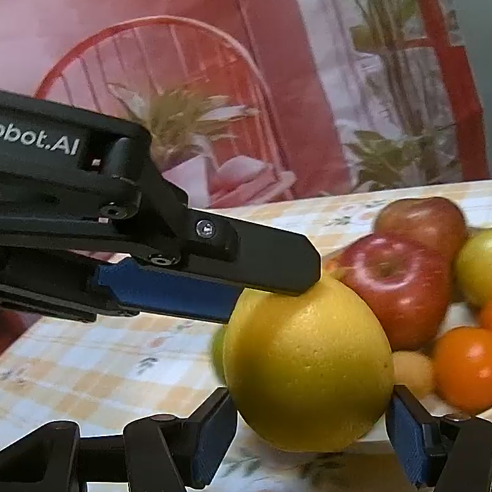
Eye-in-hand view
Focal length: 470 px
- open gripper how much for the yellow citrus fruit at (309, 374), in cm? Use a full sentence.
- A grasp on the yellow citrus fruit at (309, 374) requires a jaw opening of about 4.8 cm.
